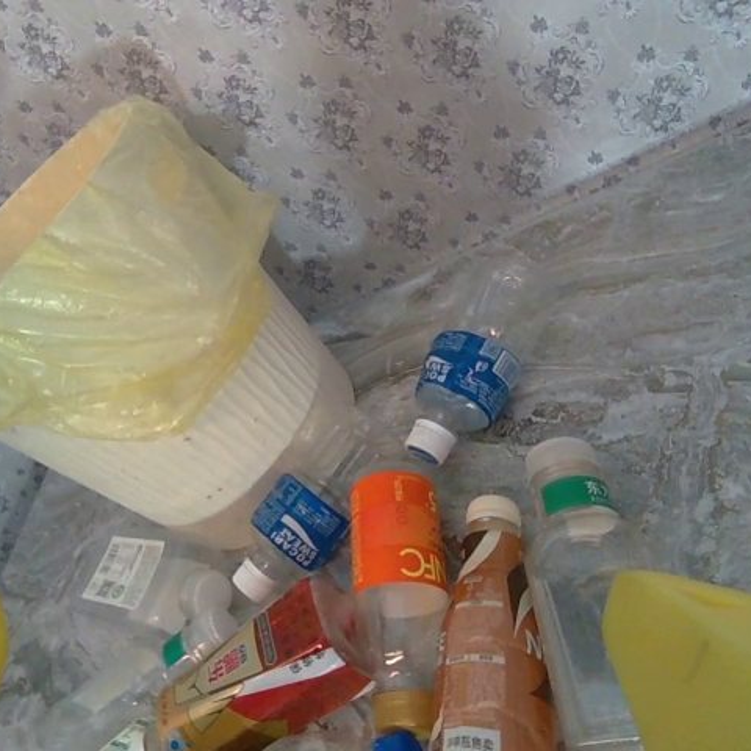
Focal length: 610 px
1. Seen from the camera, does the orange bottle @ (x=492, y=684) appear closer or farther than the white cap @ (x=429, y=441)?
Closer
2. To back the gripper away from the orange bottle along the image's horizontal axis, should it move left or right?
Left
3. To reach the orange bottle, which vertical direction in the picture must the white cap @ (x=429, y=441) travel?
Down
4. Is a rightward move of the white cap @ (x=429, y=441) required to bring it in line with the stationary gripper? Return a boolean.
False
